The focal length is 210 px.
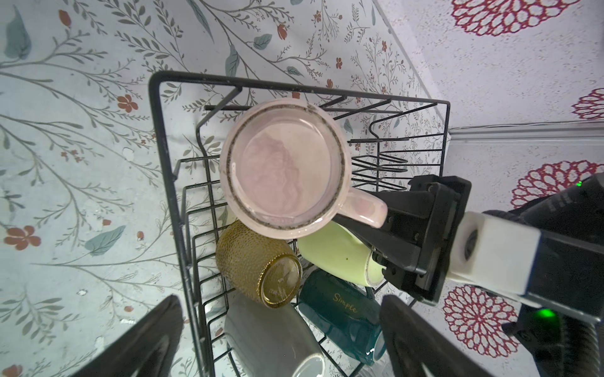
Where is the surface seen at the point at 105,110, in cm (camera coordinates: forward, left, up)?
(18.3, 15.4, 6.2)

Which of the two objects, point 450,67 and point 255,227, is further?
point 450,67

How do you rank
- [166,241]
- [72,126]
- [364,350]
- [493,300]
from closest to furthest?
[72,126] < [166,241] < [364,350] < [493,300]

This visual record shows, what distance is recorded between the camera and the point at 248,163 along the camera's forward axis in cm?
12.9

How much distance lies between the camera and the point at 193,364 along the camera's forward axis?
267 mm

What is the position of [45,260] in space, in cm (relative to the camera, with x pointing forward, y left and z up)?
(17.3, 19.6, -5.7)

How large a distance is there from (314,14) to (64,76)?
29.9cm

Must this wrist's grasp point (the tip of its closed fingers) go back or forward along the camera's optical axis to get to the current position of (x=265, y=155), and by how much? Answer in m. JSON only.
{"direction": "forward", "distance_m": 0.036}

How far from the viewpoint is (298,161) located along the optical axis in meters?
0.13

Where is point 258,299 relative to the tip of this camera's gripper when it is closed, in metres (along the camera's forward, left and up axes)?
(0.094, 0.022, -0.043)

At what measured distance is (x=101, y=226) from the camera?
0.19 metres

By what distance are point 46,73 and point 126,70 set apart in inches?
2.04

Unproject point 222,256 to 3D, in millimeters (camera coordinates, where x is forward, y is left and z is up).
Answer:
(226, 66, -70)

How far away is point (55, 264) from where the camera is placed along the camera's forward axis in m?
0.18

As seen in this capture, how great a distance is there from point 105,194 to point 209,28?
186mm

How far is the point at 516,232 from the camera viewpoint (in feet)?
0.33

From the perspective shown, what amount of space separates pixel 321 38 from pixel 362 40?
0.11 metres

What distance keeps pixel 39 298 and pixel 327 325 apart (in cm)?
29.9

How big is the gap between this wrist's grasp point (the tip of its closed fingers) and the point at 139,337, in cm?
5.3

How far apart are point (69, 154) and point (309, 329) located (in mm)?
269

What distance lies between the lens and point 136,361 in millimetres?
65

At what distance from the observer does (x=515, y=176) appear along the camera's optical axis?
632mm

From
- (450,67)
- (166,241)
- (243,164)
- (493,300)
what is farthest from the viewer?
(493,300)

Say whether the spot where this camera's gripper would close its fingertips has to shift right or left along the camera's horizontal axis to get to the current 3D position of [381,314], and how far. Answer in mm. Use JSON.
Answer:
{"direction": "right", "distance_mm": 45}

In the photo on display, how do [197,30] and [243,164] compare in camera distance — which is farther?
[197,30]

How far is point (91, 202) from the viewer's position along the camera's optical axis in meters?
0.19

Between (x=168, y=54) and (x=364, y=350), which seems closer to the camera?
(x=168, y=54)
